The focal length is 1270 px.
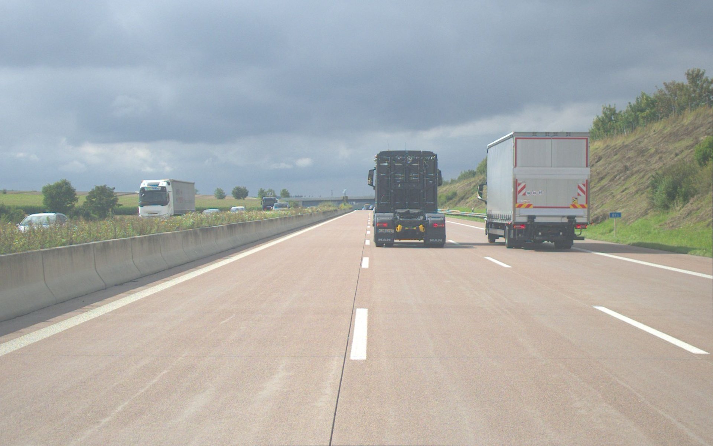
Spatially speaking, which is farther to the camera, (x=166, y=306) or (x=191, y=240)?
(x=191, y=240)

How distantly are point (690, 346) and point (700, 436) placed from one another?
17.6ft

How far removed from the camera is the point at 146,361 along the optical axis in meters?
12.2

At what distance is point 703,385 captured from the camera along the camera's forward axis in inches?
422

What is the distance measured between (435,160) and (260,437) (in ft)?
131

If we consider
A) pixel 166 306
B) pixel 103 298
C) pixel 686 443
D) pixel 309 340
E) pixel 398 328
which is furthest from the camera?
pixel 103 298

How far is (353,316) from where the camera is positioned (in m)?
17.1

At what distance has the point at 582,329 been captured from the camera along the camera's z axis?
15465 mm

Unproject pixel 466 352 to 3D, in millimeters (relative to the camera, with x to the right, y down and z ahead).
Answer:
(1155, 1371, 13115)

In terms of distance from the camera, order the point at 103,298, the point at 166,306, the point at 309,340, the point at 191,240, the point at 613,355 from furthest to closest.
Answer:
the point at 191,240
the point at 103,298
the point at 166,306
the point at 309,340
the point at 613,355

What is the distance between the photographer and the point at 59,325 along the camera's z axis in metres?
15.6

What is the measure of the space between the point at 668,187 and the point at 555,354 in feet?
187

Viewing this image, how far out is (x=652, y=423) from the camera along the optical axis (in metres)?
8.97

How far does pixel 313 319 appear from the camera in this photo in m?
16.7

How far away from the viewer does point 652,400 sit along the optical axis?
10034mm

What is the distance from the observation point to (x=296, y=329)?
15.4 meters

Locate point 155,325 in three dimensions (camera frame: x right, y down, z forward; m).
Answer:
(-2.46, 1.31, 15.69)

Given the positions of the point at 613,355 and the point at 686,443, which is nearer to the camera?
the point at 686,443

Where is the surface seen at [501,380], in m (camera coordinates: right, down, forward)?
(1.26, 1.37, 10.87)

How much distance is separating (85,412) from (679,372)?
18.0 ft

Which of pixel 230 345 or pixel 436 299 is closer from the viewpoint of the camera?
pixel 230 345

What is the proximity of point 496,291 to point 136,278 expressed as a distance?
22.9 feet

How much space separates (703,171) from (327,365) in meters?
58.0
